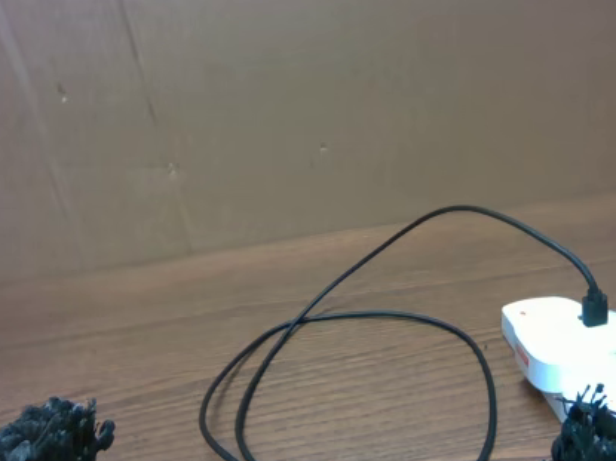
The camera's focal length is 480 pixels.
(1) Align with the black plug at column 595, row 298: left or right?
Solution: Right.
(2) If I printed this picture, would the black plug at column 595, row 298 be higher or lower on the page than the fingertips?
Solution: Higher.
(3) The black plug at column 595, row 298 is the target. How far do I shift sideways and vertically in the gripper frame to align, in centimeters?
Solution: Right 16.6 cm, then down 8.1 cm.
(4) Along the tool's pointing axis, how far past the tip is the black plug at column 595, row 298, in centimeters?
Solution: 19.0 cm.
